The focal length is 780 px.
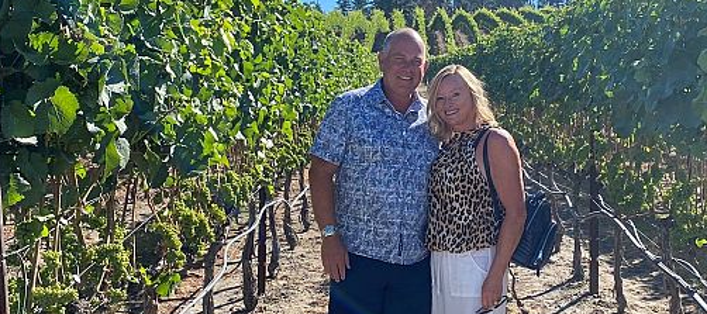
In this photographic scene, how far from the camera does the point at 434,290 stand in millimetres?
2931

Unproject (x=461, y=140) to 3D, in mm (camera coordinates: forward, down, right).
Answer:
(2856, -62, 397)

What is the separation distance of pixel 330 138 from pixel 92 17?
3.21ft

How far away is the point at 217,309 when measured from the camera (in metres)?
6.16

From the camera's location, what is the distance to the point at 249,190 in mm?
5551

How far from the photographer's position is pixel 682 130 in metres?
4.45

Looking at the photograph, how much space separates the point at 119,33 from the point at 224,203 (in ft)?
9.38

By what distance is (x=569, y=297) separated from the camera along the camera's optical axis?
6411 mm

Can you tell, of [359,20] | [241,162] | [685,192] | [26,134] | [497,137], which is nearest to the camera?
[26,134]

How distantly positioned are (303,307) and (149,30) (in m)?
3.52

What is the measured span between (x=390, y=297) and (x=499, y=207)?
58 cm

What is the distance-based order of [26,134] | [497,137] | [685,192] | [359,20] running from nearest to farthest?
1. [26,134]
2. [497,137]
3. [685,192]
4. [359,20]

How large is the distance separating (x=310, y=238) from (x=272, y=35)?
3.19 meters

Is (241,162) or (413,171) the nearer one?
(413,171)

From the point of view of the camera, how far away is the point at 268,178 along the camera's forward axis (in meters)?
6.43

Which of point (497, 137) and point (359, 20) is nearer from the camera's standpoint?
point (497, 137)

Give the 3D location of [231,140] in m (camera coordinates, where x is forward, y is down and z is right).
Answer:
(5.10, -0.11, -0.78)

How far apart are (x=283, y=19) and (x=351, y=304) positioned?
4.23 metres

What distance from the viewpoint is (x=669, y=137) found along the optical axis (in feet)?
15.1

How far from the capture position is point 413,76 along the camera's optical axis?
298 cm

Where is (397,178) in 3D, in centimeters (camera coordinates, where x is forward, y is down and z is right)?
(294, 8, 17)

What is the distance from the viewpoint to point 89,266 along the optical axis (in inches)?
136

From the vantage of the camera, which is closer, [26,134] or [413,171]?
[26,134]
